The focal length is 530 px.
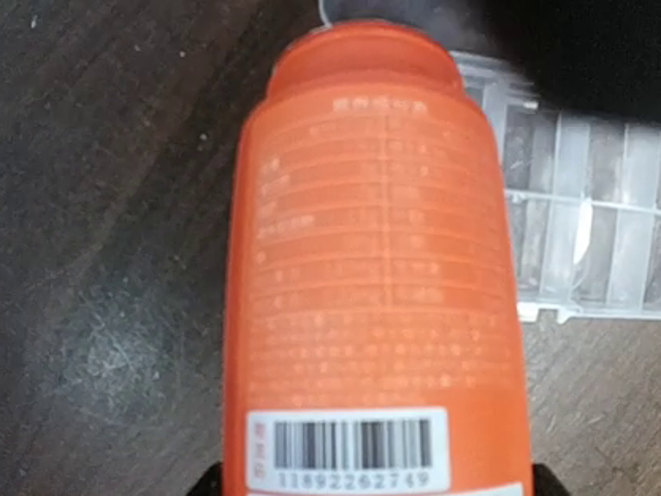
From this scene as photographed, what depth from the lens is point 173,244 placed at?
0.152m

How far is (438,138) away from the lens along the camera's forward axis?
0.081m

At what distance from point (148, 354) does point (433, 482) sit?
4.52 inches

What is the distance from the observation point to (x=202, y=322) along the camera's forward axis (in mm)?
154

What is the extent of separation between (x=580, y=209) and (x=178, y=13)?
136 millimetres

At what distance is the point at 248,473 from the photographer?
0.232 ft

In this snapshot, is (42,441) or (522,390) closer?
(522,390)

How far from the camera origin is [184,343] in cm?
15.5

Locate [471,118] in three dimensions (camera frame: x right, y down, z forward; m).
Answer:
(0.024, -0.022, 0.087)

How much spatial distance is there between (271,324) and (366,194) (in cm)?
2.3

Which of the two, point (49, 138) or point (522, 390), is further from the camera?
point (49, 138)

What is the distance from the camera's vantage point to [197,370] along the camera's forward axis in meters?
0.156

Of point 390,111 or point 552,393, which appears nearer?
point 390,111

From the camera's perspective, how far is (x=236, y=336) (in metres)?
0.081

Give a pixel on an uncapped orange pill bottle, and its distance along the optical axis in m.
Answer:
[374,300], 0.070 m

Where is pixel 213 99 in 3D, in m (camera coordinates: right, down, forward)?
(-0.034, -0.042, 0.147)

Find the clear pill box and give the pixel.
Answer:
(612, 221)

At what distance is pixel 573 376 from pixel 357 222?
0.401ft

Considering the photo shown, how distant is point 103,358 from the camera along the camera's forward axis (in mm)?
155
